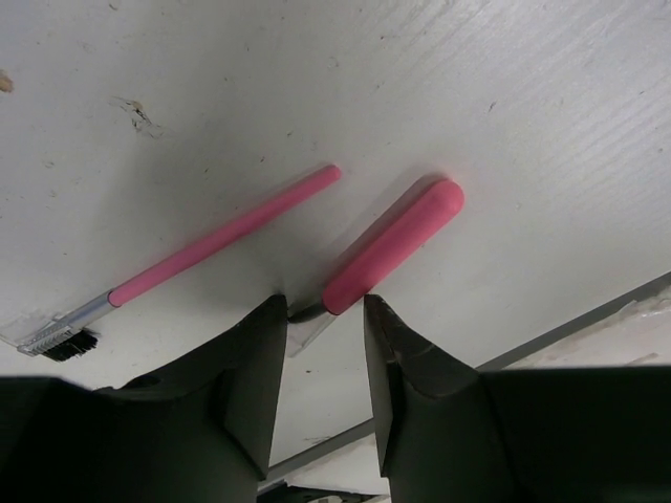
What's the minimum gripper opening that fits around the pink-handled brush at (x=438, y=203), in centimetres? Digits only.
1.2
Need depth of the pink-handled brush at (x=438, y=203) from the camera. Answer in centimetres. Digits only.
11.7
